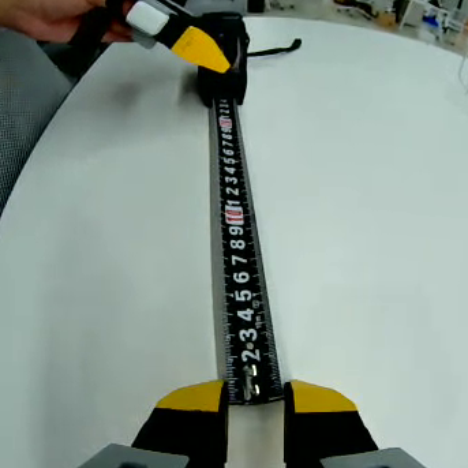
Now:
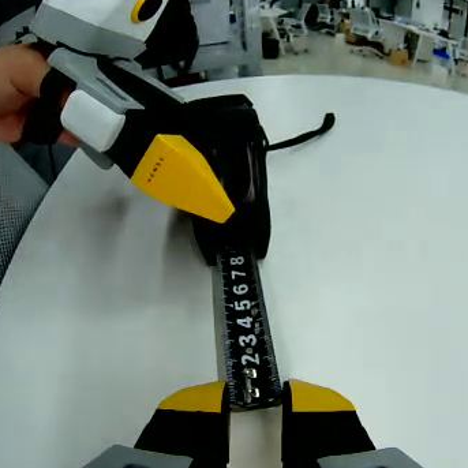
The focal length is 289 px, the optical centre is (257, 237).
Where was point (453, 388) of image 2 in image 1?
[376, 176]
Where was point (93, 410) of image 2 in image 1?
[118, 184]
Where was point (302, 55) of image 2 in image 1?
[287, 10]
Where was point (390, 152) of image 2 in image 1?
[342, 64]
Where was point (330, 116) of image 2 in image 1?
[298, 41]
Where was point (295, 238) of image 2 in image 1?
[264, 97]
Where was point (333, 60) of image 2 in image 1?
[319, 17]
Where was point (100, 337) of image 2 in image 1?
[126, 147]
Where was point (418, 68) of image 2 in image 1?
[404, 32]
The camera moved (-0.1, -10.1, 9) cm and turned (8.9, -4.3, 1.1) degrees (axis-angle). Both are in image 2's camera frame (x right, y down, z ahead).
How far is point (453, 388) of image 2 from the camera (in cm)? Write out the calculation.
In image 1: (376, 176)
Lens distortion: too large to triangulate
Depth ≈ 11.7 cm
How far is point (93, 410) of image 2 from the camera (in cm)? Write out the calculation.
In image 1: (118, 184)
Lens distortion: too large to triangulate
Depth ≈ 11.9 cm
